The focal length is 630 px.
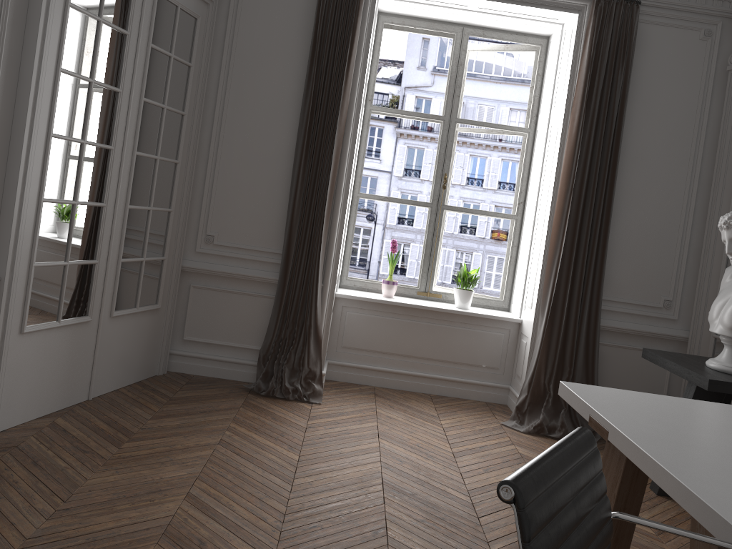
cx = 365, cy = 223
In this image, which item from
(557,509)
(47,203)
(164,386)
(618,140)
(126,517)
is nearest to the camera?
(557,509)

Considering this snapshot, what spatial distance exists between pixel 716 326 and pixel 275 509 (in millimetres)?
2577

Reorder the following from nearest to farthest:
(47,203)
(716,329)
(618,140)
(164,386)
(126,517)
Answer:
(126,517)
(47,203)
(716,329)
(164,386)
(618,140)

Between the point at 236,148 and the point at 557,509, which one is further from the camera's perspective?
the point at 236,148

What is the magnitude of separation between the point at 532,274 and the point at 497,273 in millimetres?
3295

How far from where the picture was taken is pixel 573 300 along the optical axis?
4.52m

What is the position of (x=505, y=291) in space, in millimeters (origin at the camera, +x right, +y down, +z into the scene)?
(1168, 572, 5308)

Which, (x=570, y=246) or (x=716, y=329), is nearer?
(x=716, y=329)

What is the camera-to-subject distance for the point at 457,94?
5.27 m

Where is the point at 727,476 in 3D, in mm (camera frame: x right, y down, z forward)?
(1009, 707, 1764)

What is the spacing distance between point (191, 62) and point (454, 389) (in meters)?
3.13

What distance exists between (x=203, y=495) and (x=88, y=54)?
2.31 metres

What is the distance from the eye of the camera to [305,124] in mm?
4495

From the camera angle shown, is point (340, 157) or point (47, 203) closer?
point (47, 203)

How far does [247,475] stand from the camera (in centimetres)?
306

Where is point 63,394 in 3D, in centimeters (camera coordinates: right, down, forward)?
(-170, 97, 356)

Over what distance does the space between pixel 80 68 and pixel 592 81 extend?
3.36 metres

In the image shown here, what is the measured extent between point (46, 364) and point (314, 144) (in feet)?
7.31

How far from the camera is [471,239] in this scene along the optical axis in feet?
26.8

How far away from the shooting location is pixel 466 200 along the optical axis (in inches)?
321

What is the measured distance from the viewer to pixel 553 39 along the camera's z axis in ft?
16.9

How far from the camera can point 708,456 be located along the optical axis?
1923 millimetres

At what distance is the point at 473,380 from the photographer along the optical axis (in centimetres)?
499
